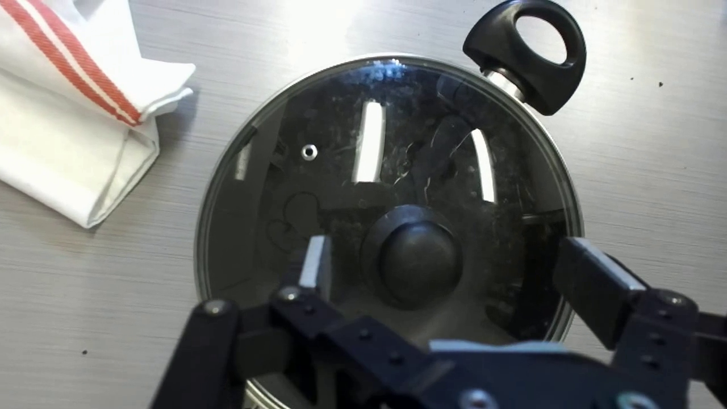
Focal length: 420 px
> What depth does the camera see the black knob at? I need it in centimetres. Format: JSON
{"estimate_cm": 20.6}
